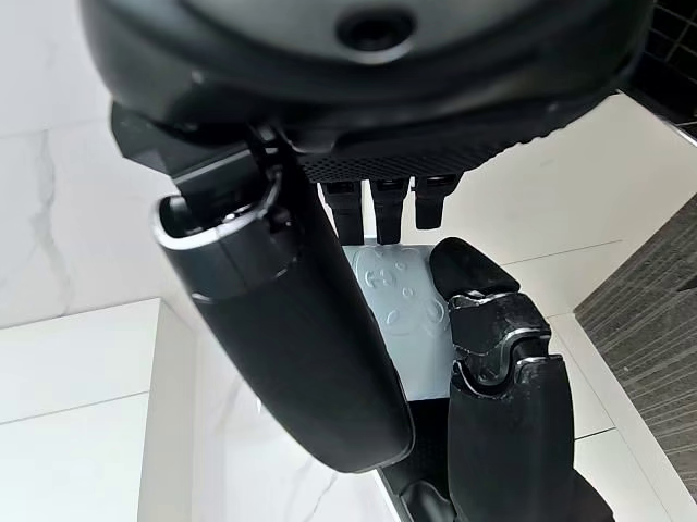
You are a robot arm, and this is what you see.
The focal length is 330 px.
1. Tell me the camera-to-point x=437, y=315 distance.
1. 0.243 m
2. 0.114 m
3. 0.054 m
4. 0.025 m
2. 0.114 m
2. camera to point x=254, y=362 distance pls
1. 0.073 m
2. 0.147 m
1. 0.073 m
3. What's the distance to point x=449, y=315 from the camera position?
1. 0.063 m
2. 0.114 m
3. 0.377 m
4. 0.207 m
2. 0.114 m
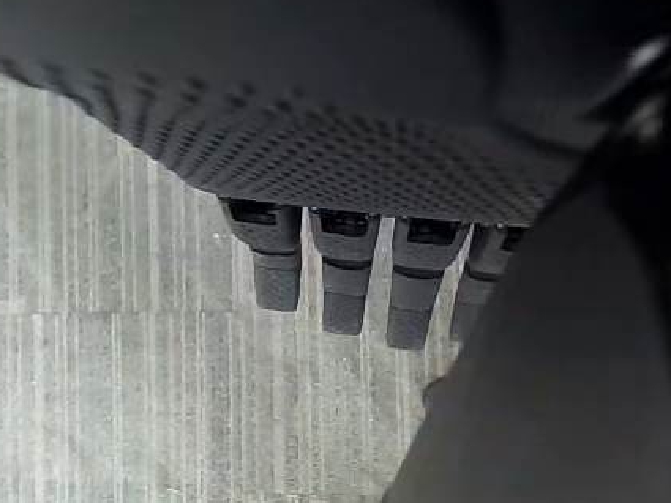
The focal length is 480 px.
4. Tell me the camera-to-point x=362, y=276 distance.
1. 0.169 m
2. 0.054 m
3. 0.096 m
1. 0.169 m
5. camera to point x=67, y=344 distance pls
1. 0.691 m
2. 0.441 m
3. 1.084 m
1. 0.691 m
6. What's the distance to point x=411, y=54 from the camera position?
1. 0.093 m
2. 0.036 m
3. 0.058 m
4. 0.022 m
3. 0.058 m
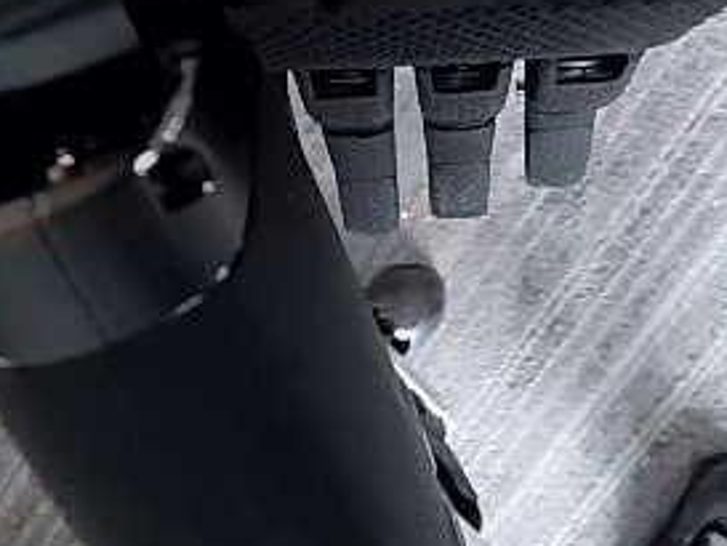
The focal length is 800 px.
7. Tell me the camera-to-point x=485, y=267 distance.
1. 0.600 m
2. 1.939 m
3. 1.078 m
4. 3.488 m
1. 0.600 m
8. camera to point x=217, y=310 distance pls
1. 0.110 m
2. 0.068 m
2. 0.068 m
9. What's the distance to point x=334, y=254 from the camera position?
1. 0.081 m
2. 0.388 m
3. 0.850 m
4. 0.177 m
1. 0.081 m
